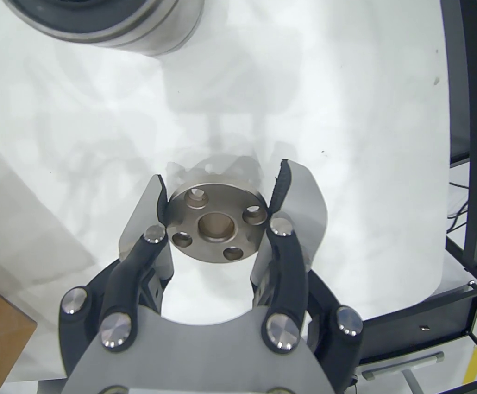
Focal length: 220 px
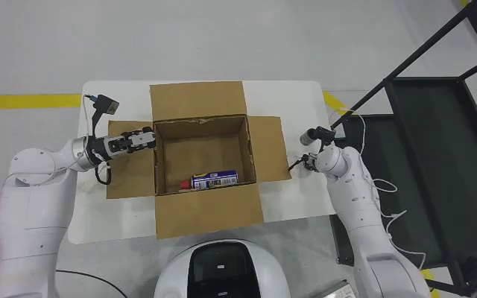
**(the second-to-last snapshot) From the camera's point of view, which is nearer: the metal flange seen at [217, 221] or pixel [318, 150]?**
The metal flange seen at [217, 221].

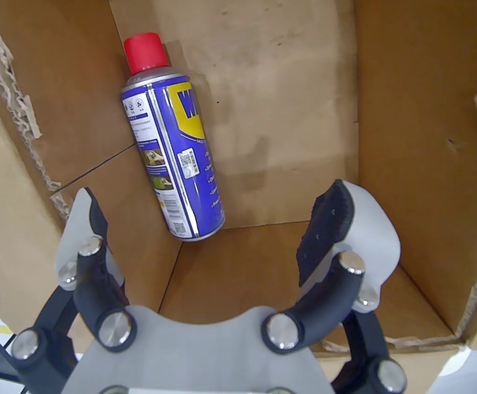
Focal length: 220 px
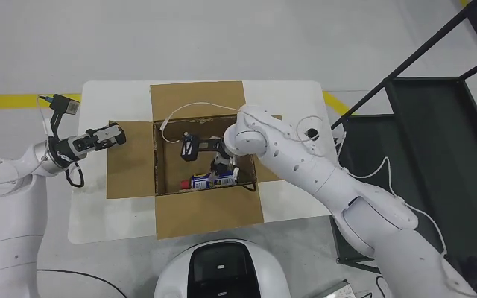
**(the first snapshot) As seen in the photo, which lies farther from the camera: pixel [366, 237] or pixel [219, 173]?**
Pixel [366, 237].

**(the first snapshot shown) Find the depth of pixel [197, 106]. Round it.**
12 centimeters.

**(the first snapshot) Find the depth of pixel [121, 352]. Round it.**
5 centimeters.

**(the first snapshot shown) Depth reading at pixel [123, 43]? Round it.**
5 centimeters.

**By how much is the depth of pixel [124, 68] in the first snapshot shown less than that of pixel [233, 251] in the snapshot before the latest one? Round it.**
15 centimeters.

